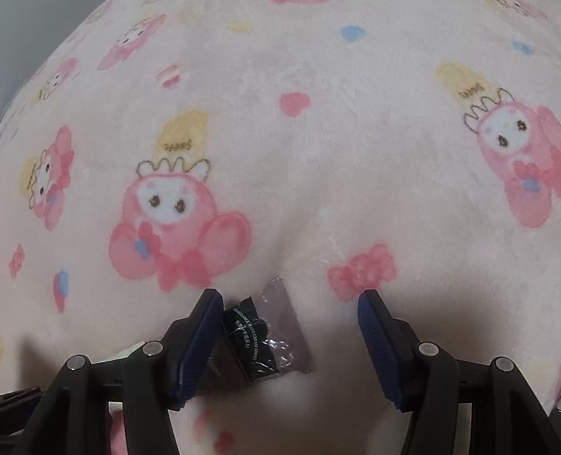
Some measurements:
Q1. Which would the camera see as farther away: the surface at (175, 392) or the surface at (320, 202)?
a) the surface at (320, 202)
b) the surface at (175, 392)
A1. a

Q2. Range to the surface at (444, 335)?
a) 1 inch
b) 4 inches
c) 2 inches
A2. b

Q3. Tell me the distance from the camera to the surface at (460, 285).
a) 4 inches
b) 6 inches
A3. a

